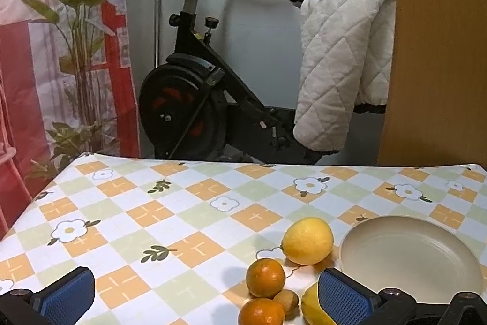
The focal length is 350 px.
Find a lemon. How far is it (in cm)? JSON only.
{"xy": [308, 240], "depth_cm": 38.8}
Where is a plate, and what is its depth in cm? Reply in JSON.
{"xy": [412, 255], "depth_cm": 39.5}
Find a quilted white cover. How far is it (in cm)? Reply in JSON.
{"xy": [347, 20], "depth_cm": 78.9}
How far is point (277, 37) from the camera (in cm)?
137.0
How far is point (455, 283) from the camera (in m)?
0.339
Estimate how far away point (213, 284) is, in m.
0.391
